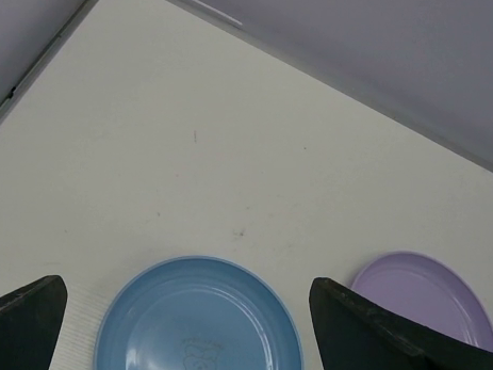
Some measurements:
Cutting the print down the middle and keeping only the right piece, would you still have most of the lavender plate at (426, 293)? yes
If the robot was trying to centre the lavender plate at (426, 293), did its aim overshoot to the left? yes
